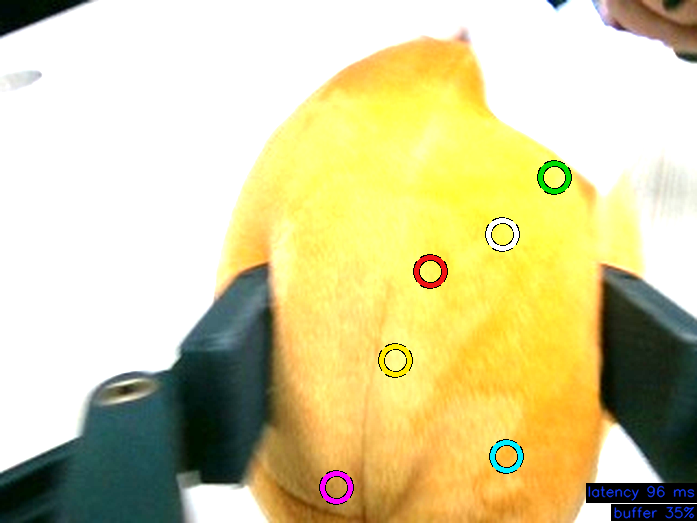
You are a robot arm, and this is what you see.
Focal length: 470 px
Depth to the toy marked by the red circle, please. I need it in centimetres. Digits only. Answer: 7.4
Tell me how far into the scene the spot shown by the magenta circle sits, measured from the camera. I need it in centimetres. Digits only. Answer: 7.9
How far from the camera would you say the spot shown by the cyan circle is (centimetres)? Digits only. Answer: 7.2
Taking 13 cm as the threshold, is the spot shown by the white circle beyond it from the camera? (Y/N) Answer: N
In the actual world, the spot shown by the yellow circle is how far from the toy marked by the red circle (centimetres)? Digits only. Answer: 1.5
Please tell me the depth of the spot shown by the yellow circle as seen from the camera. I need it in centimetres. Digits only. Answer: 7.3
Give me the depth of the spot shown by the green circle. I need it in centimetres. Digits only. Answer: 8.1
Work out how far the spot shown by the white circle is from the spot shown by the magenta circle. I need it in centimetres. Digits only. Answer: 5.0
